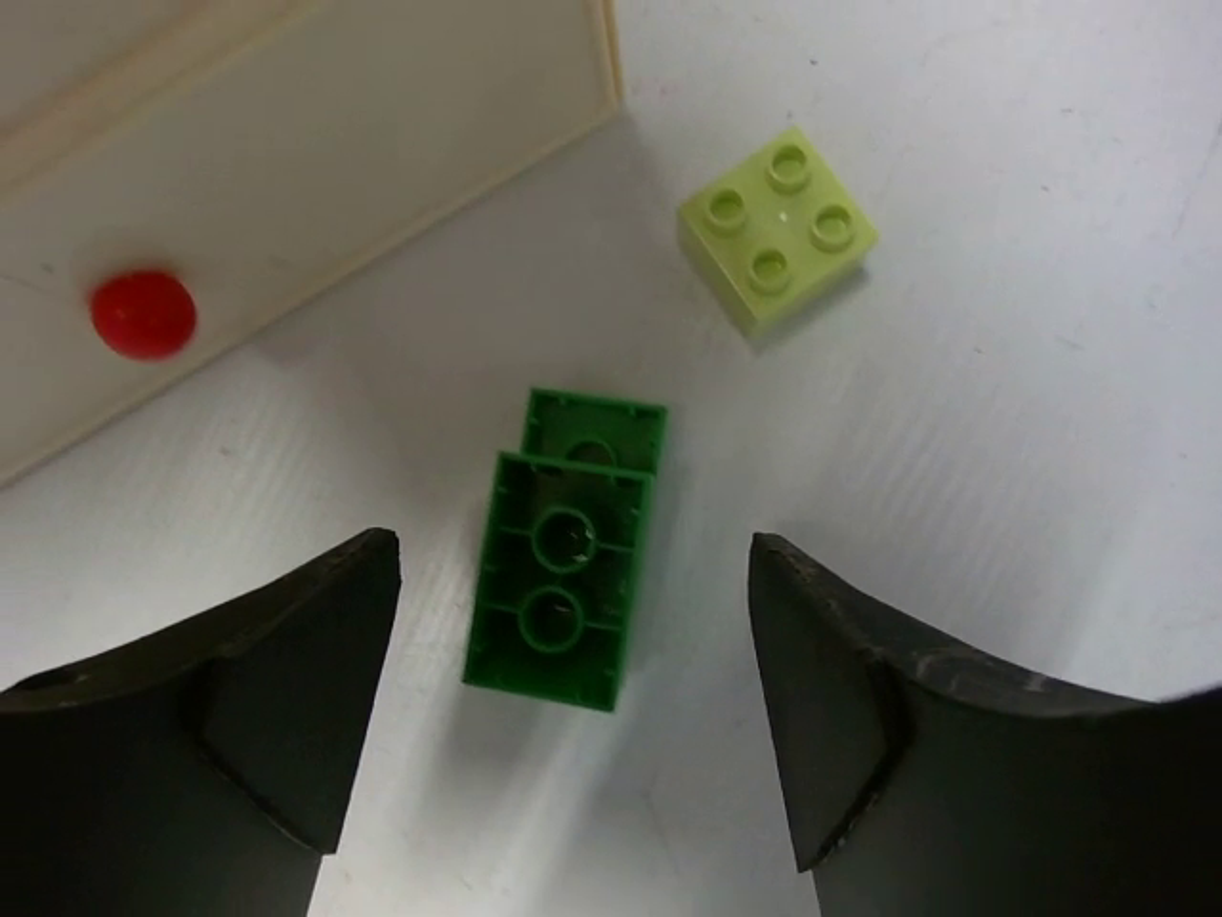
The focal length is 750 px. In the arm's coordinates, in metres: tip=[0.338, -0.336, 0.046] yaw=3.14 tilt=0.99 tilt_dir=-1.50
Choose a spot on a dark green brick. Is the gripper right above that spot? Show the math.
Dark green brick: at (554, 597)
Where the gripper would land: (571, 550)
Error right in the image ≈ -0.004 m
Error up in the image ≈ -0.009 m
Image right, in the arm's axes = (cos(yaw), sin(yaw)) = (cos(3.14), sin(3.14)) = (-1.000, 0.002)
Image up, in the arm's axes = (-sin(yaw), cos(yaw)) = (-0.002, -1.000)
Move = error right · image right + error up · image up = -0.004 · (-1.000, 0.002) + (-0.009) · (-0.002, -1.000) = (0.004, 0.009) m
Target = tip + move = (0.338, -0.336) + (0.004, 0.009) = (0.342, -0.327) m
Length of the move = √(0.004² + 0.009²) = 0.010 m
Lined up (within 0.02 m)? 0.010 < 0.02, so yes
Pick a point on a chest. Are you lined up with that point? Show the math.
Chest: at (342, 153)
Where the gripper would land: (571, 550)
Error right in the image ≈ -0.044 m
Error up in the image ≈ 0.078 m
Image right, in the arm's axes = (cos(yaw), sin(yaw)) = (cos(3.14), sin(3.14)) = (-1.000, 0.002)
Image up, in the arm's axes = (-sin(yaw), cos(yaw)) = (-0.002, -1.000)
Move = error right · image right + error up · image up = -0.044 · (-1.000, 0.002) + 0.078 · (-0.002, -1.000) = (0.044, -0.078) m
Target = tip + move = (0.338, -0.336) + (0.044, -0.078) = (0.382, -0.414) m
Length of the move = √(0.044² + (-0.078)²) = 0.090 m
Lined up (within 0.02 m)? 0.090 ≥ 0.02, so no
